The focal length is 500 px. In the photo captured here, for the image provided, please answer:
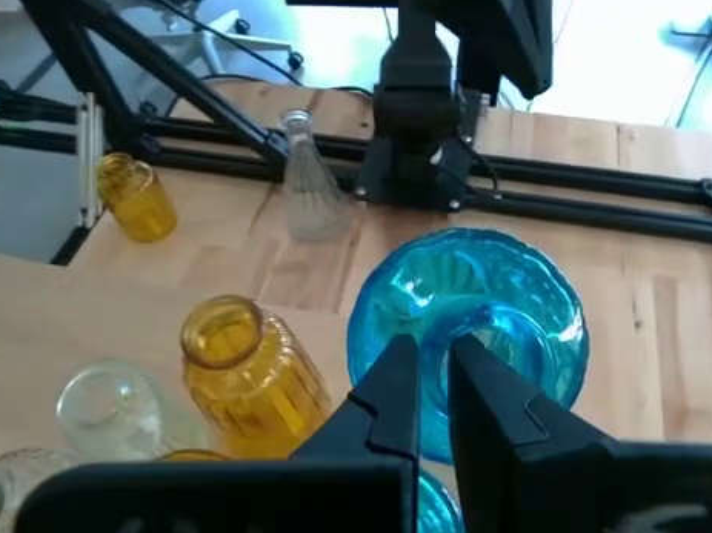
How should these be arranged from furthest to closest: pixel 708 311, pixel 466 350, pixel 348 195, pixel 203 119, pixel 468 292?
1. pixel 203 119
2. pixel 348 195
3. pixel 708 311
4. pixel 468 292
5. pixel 466 350

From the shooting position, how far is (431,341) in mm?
108

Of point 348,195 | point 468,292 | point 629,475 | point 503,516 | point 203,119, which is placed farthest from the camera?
point 203,119

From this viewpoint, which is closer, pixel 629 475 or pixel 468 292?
pixel 629 475

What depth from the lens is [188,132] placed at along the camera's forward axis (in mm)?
655

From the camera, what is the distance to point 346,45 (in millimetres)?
2172

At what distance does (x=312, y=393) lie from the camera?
0.270 meters

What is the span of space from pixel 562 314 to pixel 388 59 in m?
0.410

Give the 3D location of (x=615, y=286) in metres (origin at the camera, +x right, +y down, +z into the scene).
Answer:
(0.268, 0.021, 0.498)

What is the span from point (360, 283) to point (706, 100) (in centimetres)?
202.3

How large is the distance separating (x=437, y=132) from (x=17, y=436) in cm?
41.6

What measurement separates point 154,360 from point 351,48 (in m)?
2.083

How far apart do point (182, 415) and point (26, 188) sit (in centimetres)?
194.8

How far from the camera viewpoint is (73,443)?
0.235 meters

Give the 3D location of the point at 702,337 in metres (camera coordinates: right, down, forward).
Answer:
(0.333, 0.068, 0.457)

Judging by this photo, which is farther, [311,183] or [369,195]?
[369,195]

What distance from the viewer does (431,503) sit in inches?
7.53

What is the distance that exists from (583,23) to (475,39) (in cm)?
245.3

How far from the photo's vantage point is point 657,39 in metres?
2.110

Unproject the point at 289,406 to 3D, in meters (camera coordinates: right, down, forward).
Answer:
(-0.032, 0.069, 0.246)

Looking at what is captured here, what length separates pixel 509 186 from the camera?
579mm

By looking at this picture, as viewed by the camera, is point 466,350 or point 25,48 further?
point 25,48

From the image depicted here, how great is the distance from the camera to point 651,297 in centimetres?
48.7
